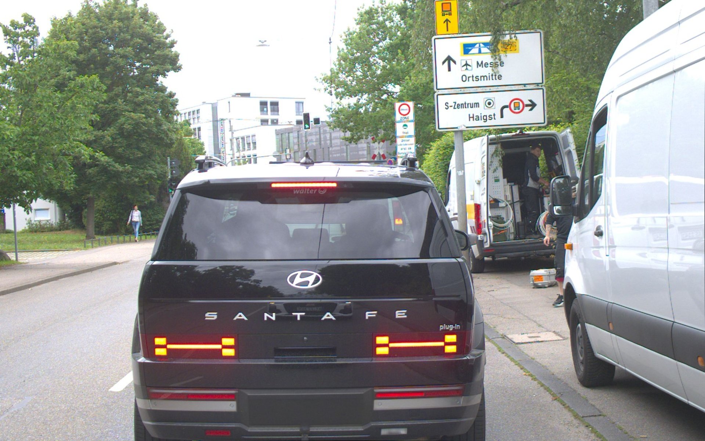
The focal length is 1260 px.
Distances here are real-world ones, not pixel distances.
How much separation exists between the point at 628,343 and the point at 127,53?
5232 cm

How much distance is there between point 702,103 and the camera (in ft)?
20.9

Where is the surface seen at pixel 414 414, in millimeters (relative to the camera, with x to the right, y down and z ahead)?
(306, 944, 6037)

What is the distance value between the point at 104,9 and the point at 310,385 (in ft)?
183

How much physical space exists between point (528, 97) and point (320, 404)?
1734 cm

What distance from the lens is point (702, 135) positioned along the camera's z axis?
20.9ft

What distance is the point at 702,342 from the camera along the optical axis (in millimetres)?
6369

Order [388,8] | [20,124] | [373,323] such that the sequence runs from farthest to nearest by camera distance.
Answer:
[388,8] > [20,124] > [373,323]

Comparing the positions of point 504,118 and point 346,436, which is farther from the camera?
point 504,118

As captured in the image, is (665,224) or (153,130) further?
(153,130)

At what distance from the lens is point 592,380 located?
31.0 feet

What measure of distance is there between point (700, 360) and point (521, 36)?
16964 mm

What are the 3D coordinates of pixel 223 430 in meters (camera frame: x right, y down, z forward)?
(-0.60, 1.00, 5.93)

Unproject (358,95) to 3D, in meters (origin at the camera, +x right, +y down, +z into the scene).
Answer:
(0.42, -5.92, 62.34)

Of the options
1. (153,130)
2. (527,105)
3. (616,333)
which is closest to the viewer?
(616,333)

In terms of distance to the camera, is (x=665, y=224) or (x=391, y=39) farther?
(x=391, y=39)

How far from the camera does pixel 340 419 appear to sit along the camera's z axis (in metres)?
6.03

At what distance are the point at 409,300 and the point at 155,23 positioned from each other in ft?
187

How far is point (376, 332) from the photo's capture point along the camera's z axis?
608 cm

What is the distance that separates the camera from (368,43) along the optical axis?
61.5 meters

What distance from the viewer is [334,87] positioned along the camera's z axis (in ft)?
206

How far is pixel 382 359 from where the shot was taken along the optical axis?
19.7 feet

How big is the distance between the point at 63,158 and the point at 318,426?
1258 inches
